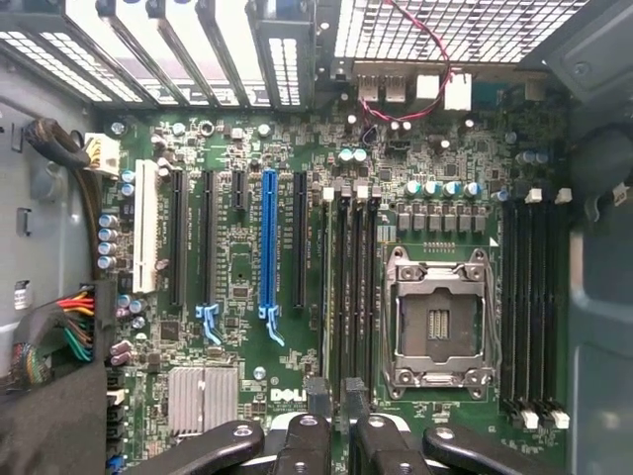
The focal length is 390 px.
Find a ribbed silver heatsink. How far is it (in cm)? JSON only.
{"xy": [202, 398], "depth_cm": 25.7}
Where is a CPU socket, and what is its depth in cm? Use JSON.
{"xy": [437, 321], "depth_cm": 26.6}
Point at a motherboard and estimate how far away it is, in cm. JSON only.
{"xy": [237, 268], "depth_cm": 26.6}
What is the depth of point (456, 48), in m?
0.218
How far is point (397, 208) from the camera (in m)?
0.268
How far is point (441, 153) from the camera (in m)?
0.269
